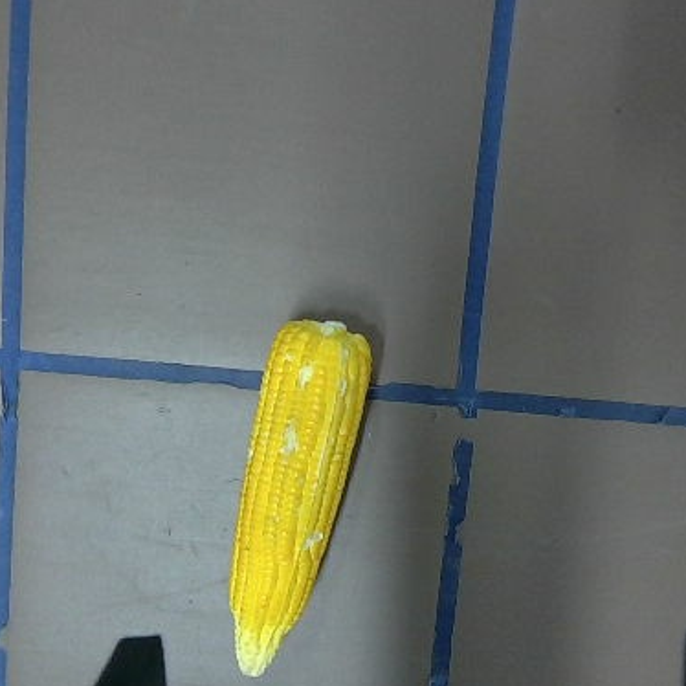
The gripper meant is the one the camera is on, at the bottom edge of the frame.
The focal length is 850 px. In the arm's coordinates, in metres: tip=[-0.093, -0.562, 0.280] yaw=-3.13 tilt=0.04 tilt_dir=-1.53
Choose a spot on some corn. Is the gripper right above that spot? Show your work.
Corn: pixel (316, 380)
Going straight down, the gripper lands at: (380, 419)
Gap right in the image ≈ -0.031 m
Gap up in the image ≈ 0.027 m
Image right, in the arm's axes = (cos(yaw), sin(yaw)) = (cos(-3.13), sin(-3.13)) = (-1.000, -0.012)
Image up, in the arm's axes = (-sin(yaw), cos(yaw)) = (0.012, -1.000)
Move = gap right × image right + gap up × image up = -0.031 × (-1.000, -0.012) + 0.027 × (0.012, -1.000) = (0.031, -0.027) m
New position = tip + move = (-0.093, -0.562) + (0.031, -0.027) = (-0.062, -0.589) m
Length of the move = √(0.031² + (-0.027)²) = 0.041 m
Lined up (within 0.02 m)? 0.041 ≥ 0.02, so no
